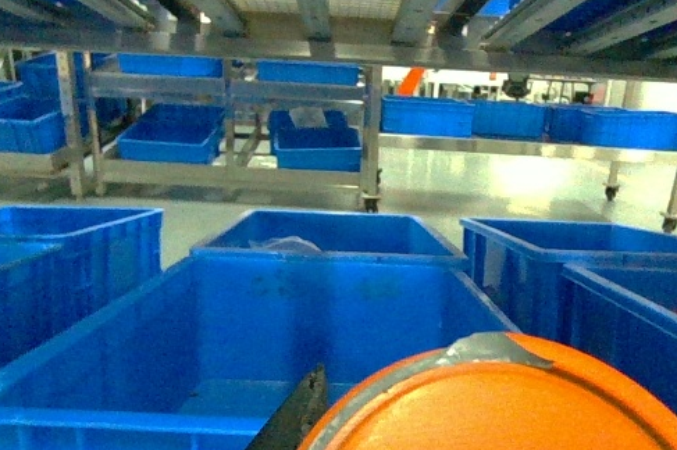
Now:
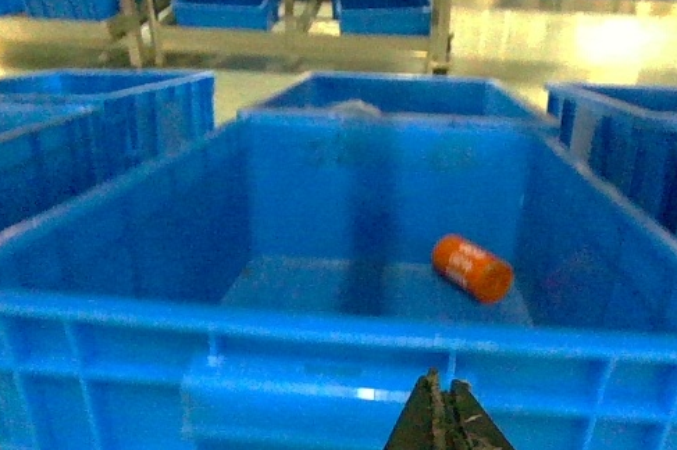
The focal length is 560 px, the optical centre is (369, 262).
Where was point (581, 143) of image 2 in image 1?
[493, 271]
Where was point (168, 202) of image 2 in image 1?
[134, 332]
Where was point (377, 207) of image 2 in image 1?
[314, 332]
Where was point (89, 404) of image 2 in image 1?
out of view
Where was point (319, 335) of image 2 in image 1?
hidden
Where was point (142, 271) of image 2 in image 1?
[110, 394]
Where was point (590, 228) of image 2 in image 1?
hidden
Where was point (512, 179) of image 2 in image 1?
[430, 306]
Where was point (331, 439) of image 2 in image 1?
out of view
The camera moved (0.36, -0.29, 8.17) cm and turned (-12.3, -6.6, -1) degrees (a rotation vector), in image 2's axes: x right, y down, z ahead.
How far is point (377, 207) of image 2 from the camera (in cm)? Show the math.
In image 1: (314, 332)
Lens distortion: small
Corrected for the turn = (314, 332) rotated by (12.3, 6.6, 1) degrees = (379, 211)
Shift in y = 211 - 207 = 4 px, too small to triangulate
Estimated depth ≈ 60.3 cm
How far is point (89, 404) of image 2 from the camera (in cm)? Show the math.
In image 1: out of view, so can't triangulate
Estimated depth ≈ 21.1 cm
